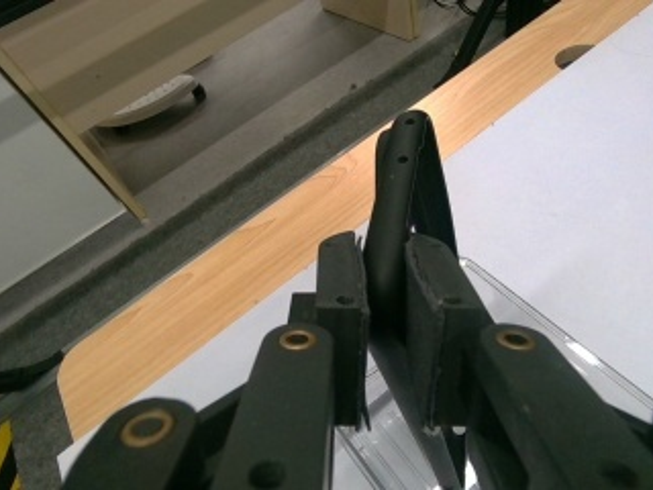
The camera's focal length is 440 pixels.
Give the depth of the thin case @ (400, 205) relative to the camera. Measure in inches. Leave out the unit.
4.4
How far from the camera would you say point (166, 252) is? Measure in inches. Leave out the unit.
51.4
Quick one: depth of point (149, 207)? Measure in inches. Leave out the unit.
56.8
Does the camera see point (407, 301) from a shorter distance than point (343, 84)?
Yes
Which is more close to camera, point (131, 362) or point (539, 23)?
point (131, 362)
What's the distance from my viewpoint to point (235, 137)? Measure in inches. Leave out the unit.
61.1
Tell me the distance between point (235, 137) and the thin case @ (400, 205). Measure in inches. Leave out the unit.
60.0
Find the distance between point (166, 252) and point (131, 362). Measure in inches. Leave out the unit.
40.0
